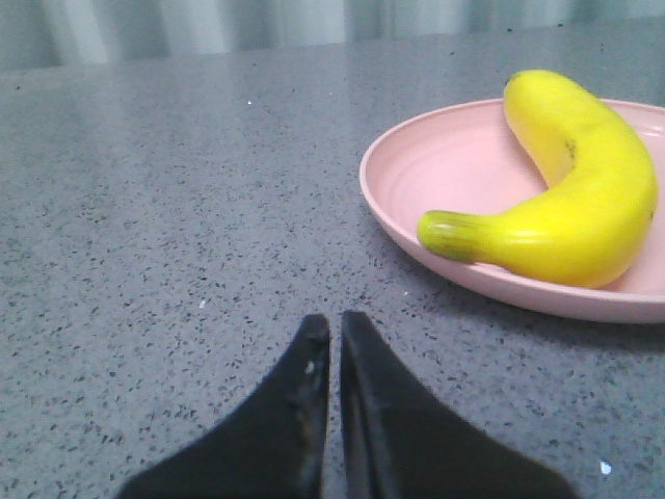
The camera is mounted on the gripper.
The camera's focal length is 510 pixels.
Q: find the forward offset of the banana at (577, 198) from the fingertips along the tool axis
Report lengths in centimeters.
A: The banana at (577, 198) is 9.0 centimeters ahead.
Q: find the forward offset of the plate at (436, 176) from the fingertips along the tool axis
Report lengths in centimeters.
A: The plate at (436, 176) is 19.4 centimeters ahead.
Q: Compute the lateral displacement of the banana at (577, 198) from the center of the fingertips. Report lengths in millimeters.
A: 95 millimeters to the right.
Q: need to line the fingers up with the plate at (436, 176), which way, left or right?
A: Looks like right.
